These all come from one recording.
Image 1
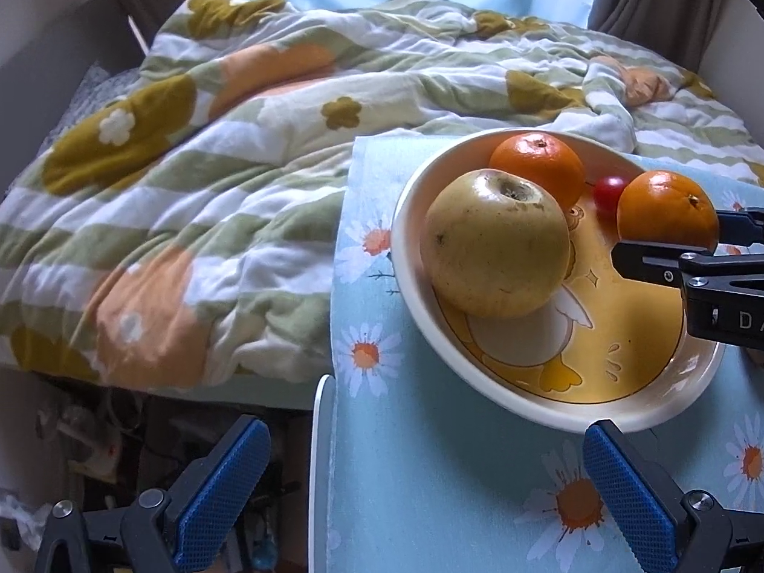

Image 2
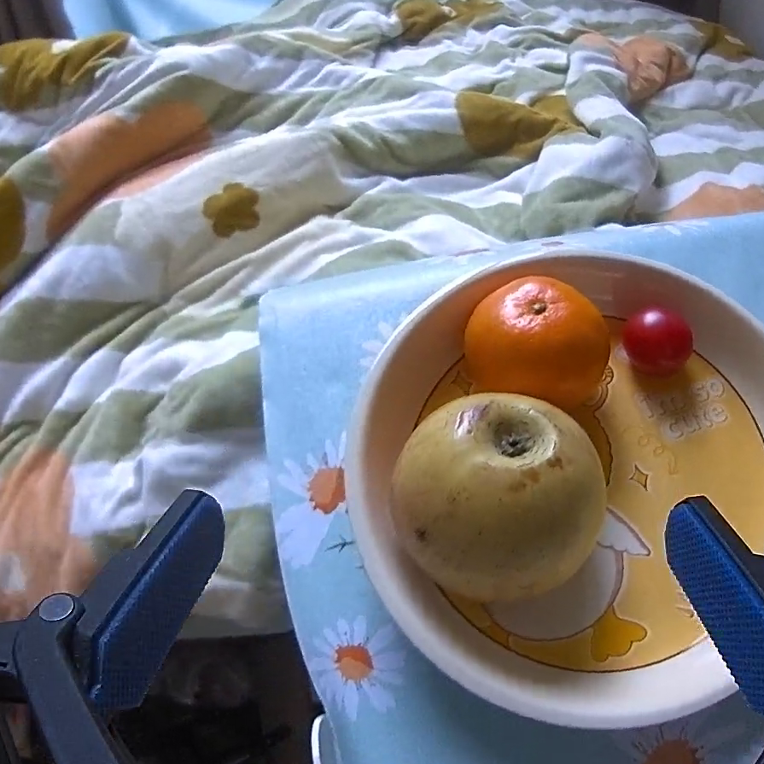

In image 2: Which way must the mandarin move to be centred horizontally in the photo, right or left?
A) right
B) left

B

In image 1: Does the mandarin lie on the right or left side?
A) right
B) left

A

